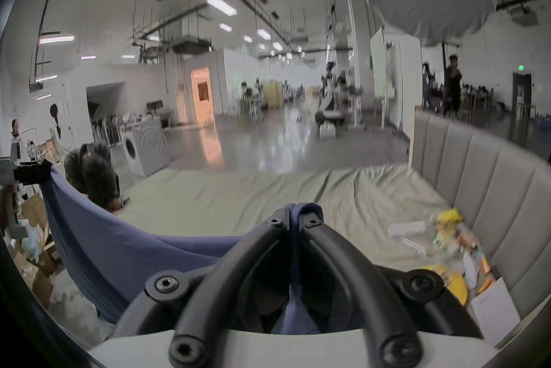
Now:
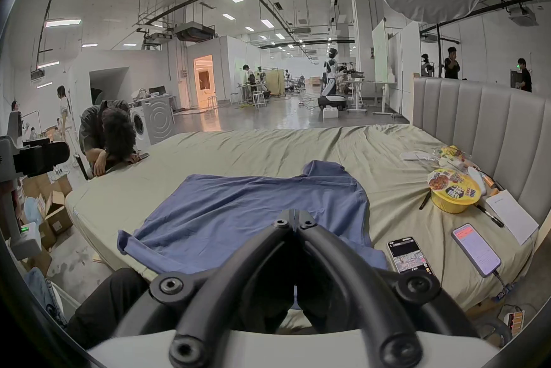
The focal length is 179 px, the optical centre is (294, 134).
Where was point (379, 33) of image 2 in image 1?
[378, 42]
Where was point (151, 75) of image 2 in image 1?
[148, 88]
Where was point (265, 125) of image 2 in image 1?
[262, 144]
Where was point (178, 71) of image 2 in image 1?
[175, 84]
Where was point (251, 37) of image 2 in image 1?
[249, 47]
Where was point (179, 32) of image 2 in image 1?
[174, 45]
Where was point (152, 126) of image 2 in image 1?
[144, 151]
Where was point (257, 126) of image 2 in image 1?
[252, 149]
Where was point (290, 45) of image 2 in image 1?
[288, 54]
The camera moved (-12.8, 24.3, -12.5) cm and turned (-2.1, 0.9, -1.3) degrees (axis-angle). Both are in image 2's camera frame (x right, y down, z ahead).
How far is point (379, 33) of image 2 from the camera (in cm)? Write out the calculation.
Match in image 1: (378, 42)
Lens distortion: too large to triangulate
Depth by eye ~ 354.0 cm
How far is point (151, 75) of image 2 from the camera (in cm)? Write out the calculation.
Match in image 1: (148, 88)
Lens distortion: too large to triangulate
Depth by eye ~ 548.4 cm
